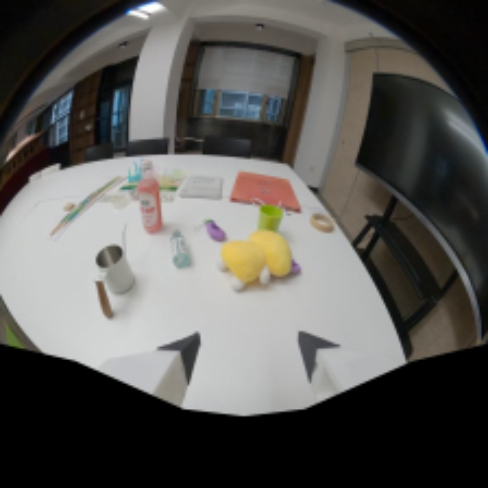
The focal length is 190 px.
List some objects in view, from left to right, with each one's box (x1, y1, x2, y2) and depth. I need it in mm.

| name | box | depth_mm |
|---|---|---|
| black chair | [85, 142, 113, 161] | 1573 |
| black chair | [126, 137, 170, 157] | 1488 |
| pink bottle | [137, 159, 163, 233] | 447 |
| white notebook | [179, 176, 222, 198] | 799 |
| black chair | [203, 135, 251, 159] | 1688 |
| purple eggplant toy | [205, 220, 227, 242] | 536 |
| yellow plush toy | [218, 231, 301, 292] | 426 |
| red folder | [231, 172, 301, 211] | 873 |
| green cup | [257, 205, 283, 231] | 524 |
| tape roll | [309, 213, 333, 233] | 721 |

